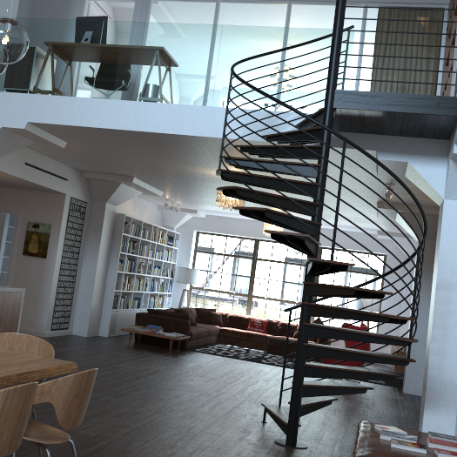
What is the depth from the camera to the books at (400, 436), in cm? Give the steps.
Edges: (379, 434), (417, 438)
Real size across the view ≈ 26.8 cm
Size in the image = √((417 - 379)² + (438 - 434)²) = 38 px
Focal length ≈ 770 px
Distance = focal length · real size / size in the image = 770 · 26.8 / 38 = 543.1 cm
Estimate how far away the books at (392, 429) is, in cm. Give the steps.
Edges: (374, 427), (406, 432)
Real size across the view ≈ 24.7 cm
Size in the image = √((406 - 374)² + (432 - 427)²) = 32 px
Distance = focal length · real size / size in the image = 770 · 24.7 / 32 = 594.3 cm
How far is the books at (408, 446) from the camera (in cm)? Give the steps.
Edges: (390, 442), (426, 449)
Real size across the view ≈ 24.9 cm
Size in the image = √((426 - 390)² + (449 - 442)²) = 37 px
Distance = focal length · real size / size in the image = 770 · 24.9 / 37 = 518.2 cm
